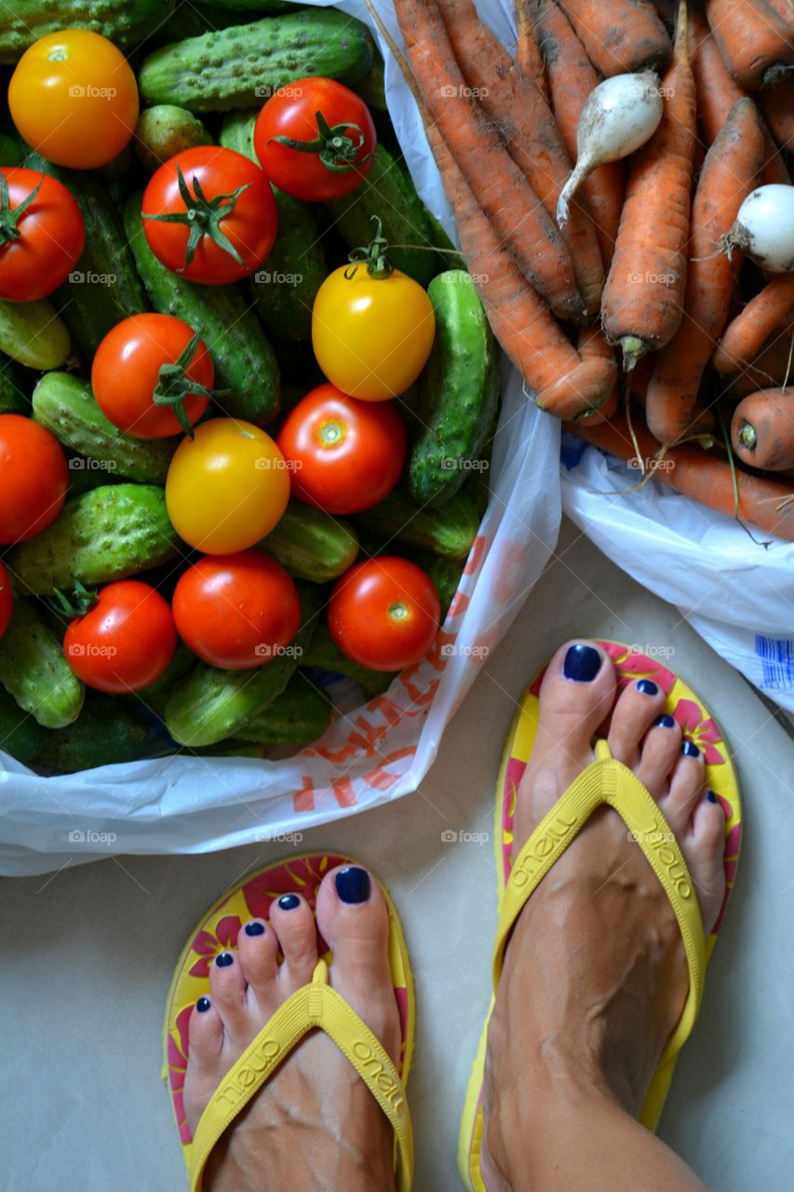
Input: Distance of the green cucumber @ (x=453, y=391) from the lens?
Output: About 58.7 cm from the camera.
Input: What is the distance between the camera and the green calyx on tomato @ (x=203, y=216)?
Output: About 54.0 cm from the camera.
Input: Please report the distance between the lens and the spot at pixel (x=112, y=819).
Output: Roughly 62.9 cm.
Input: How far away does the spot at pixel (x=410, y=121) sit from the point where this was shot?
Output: 61.2 cm from the camera.
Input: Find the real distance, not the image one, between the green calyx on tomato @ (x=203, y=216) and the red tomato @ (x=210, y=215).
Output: My estimate is 0.3 cm.
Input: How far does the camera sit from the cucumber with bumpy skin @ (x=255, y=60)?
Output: Maybe 57.5 cm.
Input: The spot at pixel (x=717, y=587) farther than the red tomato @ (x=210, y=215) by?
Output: Estimated 8.6 cm.
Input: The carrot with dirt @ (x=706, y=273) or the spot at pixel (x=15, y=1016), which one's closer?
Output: Should be the carrot with dirt @ (x=706, y=273).
